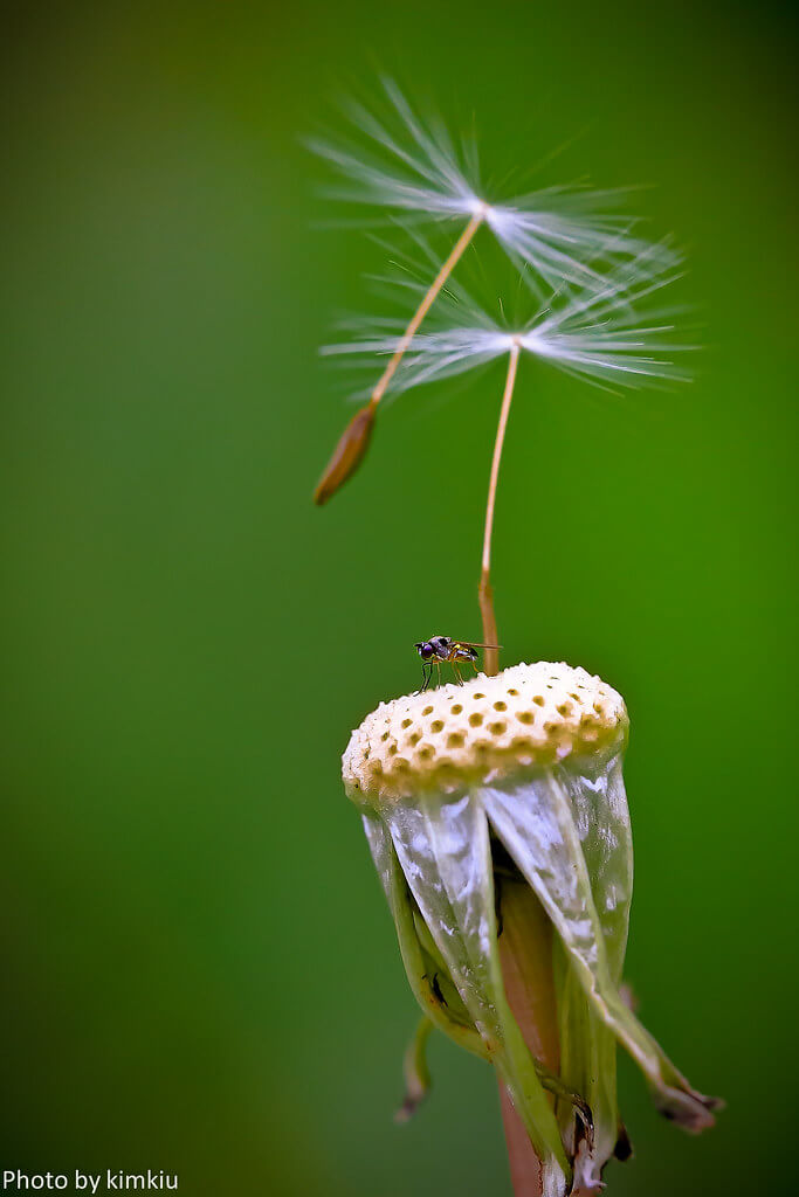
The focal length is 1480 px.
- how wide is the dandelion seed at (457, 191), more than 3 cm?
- No
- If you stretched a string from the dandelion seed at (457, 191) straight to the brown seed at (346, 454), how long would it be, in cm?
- Best guess: 2 cm.
